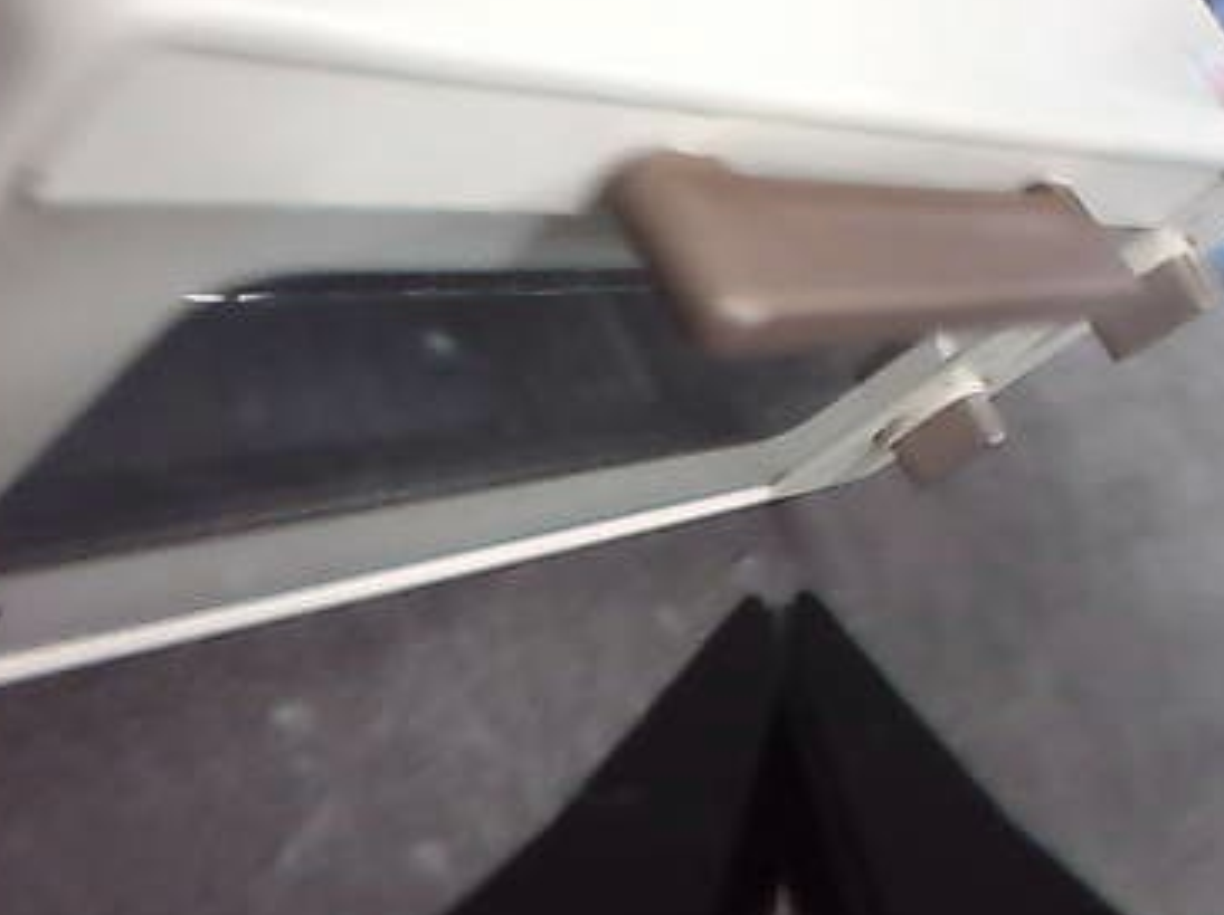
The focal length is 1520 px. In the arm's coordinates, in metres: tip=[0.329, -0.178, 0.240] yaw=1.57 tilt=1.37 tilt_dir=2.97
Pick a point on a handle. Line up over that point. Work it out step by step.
Handle: pixel (769, 266)
Going straight down, the gripper lands: below the picture
Offset right in the picture: about 0.011 m
Offset up in the picture: about 0.080 m
Picture right, in the arm's axes = (cos(yaw), sin(yaw)) = (cos(1.57), sin(1.57)) = (0.001, 1.000)
Picture up, in the arm's axes = (-sin(yaw), cos(yaw)) = (-1.000, 0.001)
Move = offset right * picture right + offset up * picture up = 0.011 * (0.001, 1.000) + 0.080 * (-1.000, 0.001) = (-0.080, 0.011) m
New position = tip + move = (0.329, -0.178) + (-0.080, 0.011) = (0.249, -0.167) m
Distance to move = sqrt((-0.080)^2 + 0.011^2) = 0.081 m
Lined up before the move (within 0.02 m)? 0.081 >= 0.02, so no
